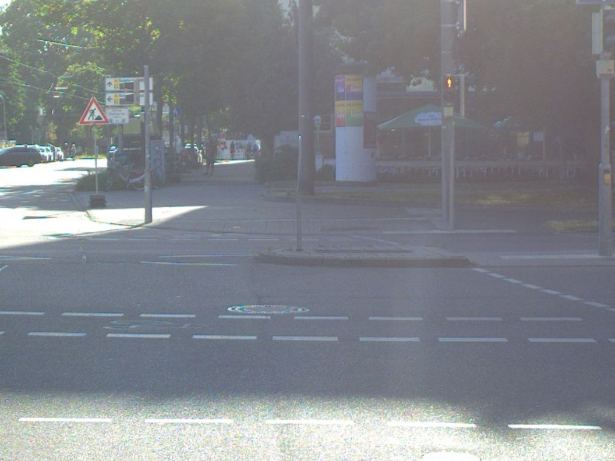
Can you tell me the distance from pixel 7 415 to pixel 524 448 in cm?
311

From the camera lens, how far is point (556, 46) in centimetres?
4771

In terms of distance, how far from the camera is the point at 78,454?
10.3 m

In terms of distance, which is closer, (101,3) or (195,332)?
(195,332)

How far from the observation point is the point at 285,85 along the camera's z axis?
72.6 meters

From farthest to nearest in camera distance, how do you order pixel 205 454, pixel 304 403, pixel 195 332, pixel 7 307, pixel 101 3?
pixel 101 3 > pixel 7 307 > pixel 195 332 > pixel 304 403 > pixel 205 454

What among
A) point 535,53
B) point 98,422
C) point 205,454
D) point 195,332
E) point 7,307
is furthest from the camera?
point 535,53

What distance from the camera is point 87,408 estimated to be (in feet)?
39.3

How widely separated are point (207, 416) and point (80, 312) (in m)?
6.77

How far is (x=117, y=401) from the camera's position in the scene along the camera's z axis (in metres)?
12.5

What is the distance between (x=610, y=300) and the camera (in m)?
20.1

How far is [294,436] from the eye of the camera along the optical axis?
1111cm

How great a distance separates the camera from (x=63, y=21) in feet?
258

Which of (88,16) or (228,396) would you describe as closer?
(228,396)

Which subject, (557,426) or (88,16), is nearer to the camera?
(557,426)

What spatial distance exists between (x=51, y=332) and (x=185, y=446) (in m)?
6.37

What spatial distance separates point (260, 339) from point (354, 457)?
6.20 meters

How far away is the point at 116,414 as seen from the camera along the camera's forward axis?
1184 cm

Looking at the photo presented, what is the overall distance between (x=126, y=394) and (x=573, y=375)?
3367 millimetres

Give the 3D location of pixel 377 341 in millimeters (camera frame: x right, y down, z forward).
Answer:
(576, 905, 16443)

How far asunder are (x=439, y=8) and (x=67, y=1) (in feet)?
114

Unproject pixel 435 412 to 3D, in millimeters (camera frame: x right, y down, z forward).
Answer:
(776, 1103, 12163)

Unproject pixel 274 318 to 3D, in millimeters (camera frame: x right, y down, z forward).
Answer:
(-301, 797, 18305)
